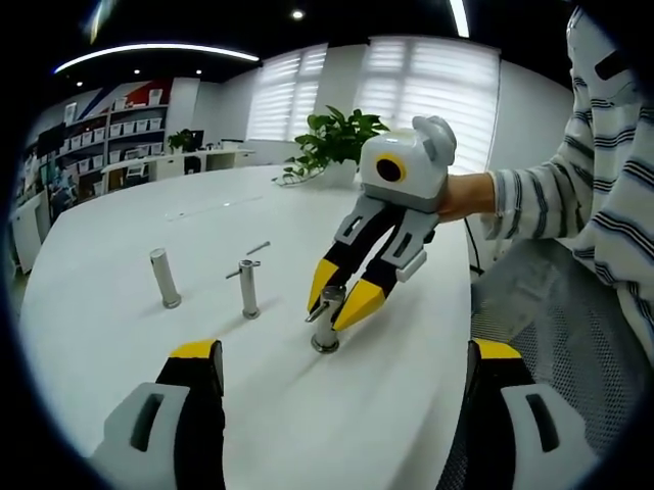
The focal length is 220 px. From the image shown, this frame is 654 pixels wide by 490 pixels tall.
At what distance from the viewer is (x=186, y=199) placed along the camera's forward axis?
499 mm

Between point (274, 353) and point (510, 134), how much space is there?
266.3 centimetres

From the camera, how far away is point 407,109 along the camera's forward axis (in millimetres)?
2088

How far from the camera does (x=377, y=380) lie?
16.6cm

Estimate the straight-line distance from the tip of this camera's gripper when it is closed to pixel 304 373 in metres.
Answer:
0.07

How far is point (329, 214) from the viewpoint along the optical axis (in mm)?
545

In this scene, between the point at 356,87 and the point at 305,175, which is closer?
the point at 305,175

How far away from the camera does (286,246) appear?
0.36 metres

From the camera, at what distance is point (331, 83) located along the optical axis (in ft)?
7.99

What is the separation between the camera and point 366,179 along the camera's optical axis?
19.6 centimetres

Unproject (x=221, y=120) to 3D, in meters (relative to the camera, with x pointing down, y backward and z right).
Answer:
(-3.072, -3.925, -2.876)

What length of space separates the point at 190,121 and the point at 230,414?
575.3cm

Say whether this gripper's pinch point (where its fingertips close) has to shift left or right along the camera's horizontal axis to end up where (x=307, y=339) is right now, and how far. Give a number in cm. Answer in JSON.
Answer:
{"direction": "left", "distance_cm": 3.7}

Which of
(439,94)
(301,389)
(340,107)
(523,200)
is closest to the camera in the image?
(301,389)

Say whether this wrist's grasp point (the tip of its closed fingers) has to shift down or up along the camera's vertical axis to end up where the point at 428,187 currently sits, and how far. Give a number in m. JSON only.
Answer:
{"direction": "up", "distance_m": 0.110}

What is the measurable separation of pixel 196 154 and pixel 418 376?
11.283 feet

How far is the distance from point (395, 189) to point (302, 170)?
2.164ft

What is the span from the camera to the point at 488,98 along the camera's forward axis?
154.1 centimetres

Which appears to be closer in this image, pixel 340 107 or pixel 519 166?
pixel 519 166

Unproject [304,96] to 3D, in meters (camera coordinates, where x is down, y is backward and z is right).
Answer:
(-2.396, -2.747, -0.590)

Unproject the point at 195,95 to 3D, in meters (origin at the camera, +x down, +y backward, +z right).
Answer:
(-3.637, -3.247, -3.444)

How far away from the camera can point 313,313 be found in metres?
0.17

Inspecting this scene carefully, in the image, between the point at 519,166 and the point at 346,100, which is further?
the point at 346,100

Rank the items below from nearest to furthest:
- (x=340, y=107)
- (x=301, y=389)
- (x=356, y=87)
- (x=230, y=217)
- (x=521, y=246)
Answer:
(x=301, y=389), (x=521, y=246), (x=230, y=217), (x=356, y=87), (x=340, y=107)

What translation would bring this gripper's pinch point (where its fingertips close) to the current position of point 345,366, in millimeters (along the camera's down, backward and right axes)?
(47, -60, 0)

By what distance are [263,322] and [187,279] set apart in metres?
0.13

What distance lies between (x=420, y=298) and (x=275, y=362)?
212mm
